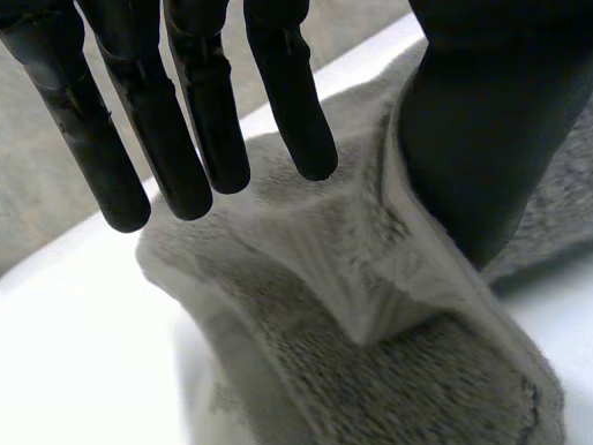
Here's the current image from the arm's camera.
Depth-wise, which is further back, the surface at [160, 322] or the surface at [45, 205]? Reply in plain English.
I think the surface at [45, 205].
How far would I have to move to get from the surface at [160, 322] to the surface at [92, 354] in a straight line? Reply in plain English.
approx 5.5 centimeters
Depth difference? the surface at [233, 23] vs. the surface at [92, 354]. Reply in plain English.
by 30.5 centimeters
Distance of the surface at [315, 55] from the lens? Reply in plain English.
About 67.2 centimeters.
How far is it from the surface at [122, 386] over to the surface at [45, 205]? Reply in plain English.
It's about 41.5 centimeters.
